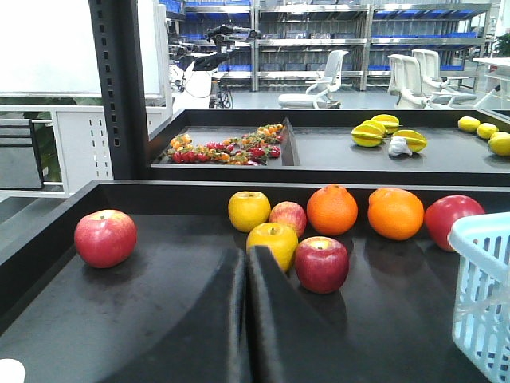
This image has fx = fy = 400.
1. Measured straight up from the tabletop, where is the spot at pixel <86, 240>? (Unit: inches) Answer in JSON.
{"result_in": 2.4}
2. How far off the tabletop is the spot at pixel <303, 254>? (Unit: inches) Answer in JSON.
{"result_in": 2.2}
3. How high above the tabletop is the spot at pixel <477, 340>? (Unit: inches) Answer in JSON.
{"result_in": 1.7}
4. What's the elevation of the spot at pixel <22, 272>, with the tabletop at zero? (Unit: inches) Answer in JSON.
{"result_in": 1.1}
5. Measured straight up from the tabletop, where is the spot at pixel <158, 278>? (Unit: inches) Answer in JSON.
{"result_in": 0.0}
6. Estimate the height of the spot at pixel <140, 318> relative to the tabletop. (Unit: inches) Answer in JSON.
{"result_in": 0.0}
